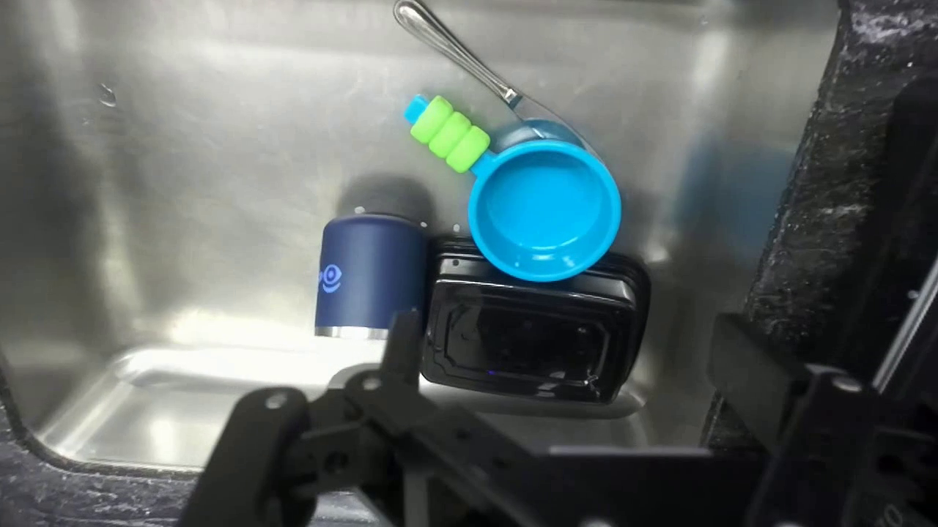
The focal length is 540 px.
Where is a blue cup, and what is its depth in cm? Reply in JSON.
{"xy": [371, 275], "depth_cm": 41.4}
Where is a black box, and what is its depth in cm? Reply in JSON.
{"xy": [538, 337], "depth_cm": 46.3}
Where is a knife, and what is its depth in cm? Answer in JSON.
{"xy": [453, 50], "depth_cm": 40.6}
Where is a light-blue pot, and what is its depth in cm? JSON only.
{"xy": [544, 209], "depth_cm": 46.8}
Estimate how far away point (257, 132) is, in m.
0.449
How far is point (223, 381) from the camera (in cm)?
53.6
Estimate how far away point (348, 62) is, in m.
0.421
